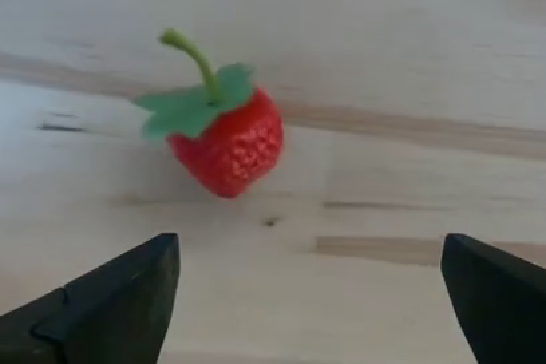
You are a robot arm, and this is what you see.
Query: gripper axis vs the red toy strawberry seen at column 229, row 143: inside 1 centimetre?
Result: no
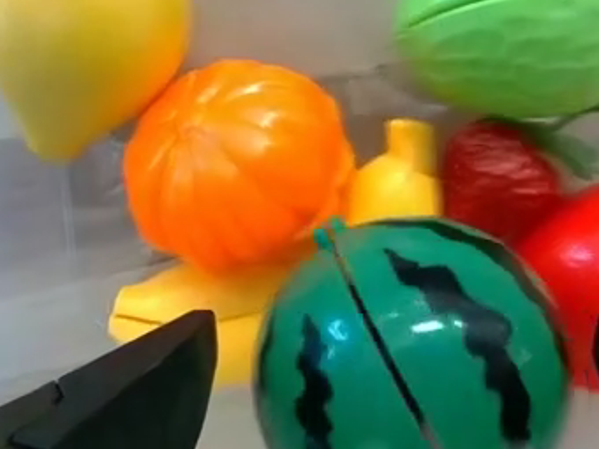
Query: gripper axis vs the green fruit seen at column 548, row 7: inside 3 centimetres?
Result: no
